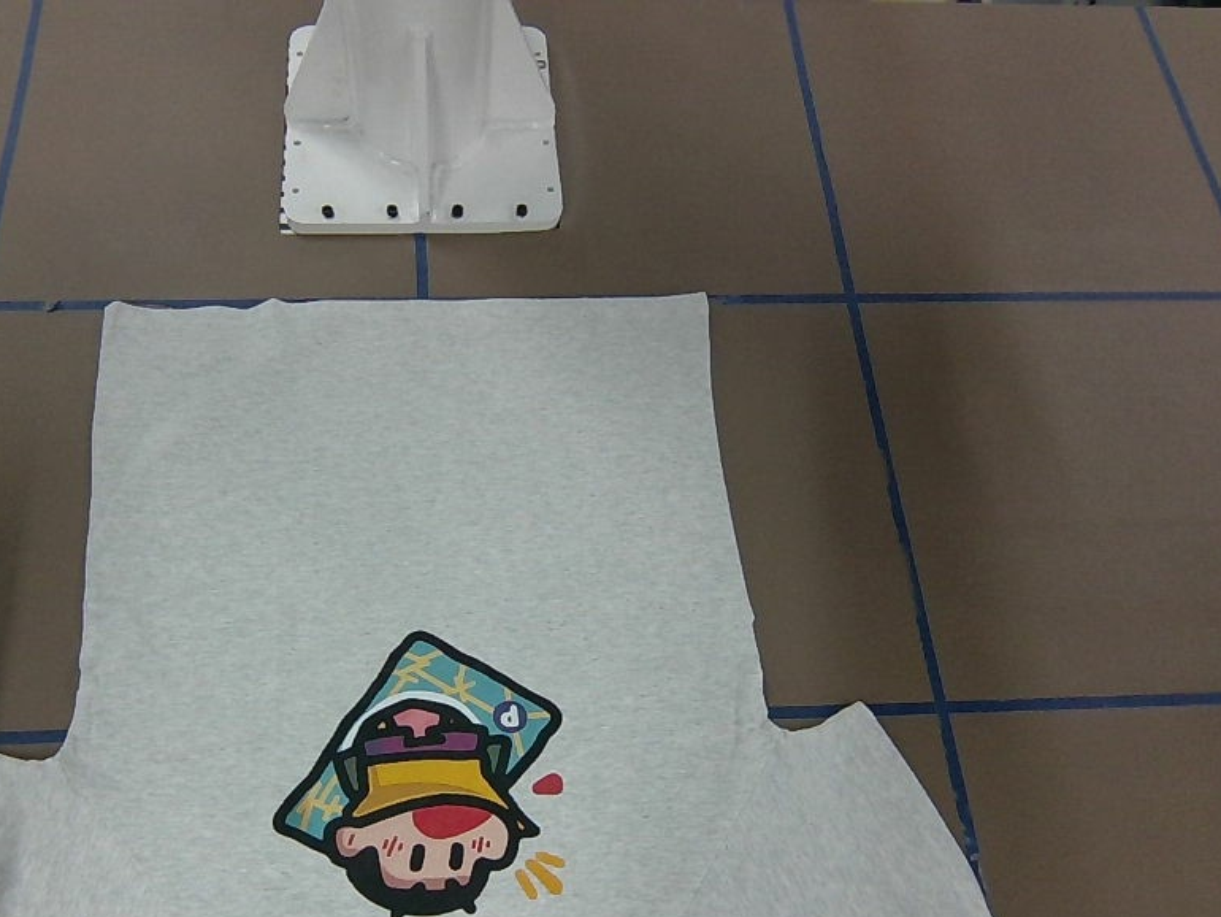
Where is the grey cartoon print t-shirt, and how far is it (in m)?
(421, 767), 0.816 m
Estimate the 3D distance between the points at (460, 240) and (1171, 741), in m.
0.737
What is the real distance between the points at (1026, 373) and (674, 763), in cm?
51.2
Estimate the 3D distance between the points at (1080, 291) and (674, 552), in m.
0.502
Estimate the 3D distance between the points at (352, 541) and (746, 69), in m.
0.672
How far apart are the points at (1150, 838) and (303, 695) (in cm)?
64.5
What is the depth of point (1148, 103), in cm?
114.9
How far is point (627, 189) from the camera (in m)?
1.068
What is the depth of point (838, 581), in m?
0.900
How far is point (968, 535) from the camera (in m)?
0.926
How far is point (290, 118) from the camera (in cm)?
106.2
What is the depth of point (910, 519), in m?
0.929
